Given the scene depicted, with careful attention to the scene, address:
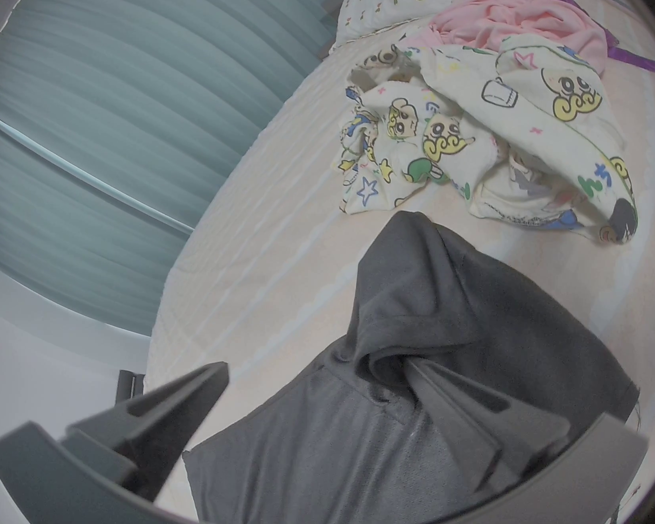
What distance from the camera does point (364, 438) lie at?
0.360 feet

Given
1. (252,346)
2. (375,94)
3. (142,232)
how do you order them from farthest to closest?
1. (142,232)
2. (252,346)
3. (375,94)

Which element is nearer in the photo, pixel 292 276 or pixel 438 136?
pixel 438 136

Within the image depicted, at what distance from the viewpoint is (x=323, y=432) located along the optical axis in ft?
0.42

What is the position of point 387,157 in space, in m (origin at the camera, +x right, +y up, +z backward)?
(0.054, 0.091, -0.167)

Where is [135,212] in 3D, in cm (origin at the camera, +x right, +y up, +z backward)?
(-130.0, 34.0, -103.0)

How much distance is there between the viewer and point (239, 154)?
3.726 ft

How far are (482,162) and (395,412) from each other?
6.30 inches

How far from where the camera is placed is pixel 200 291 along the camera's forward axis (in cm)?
47.4

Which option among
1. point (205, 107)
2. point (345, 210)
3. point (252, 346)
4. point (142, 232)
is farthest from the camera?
point (142, 232)

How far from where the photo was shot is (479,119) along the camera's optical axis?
94 millimetres

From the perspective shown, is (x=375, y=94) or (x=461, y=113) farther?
(x=375, y=94)

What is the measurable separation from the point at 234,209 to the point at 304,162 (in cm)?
30.5

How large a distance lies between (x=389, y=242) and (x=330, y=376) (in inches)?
4.21

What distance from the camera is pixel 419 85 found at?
12.3cm

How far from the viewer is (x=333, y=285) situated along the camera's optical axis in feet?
0.64

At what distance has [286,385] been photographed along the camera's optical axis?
0.17 metres

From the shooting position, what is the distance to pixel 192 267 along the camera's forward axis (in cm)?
65.1

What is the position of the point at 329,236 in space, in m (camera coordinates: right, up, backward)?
(0.002, 0.027, -0.226)

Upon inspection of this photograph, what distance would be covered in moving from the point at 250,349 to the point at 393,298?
0.678ft

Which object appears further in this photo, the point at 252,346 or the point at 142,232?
the point at 142,232

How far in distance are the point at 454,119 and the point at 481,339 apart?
13.8 centimetres

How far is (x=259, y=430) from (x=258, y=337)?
107 millimetres
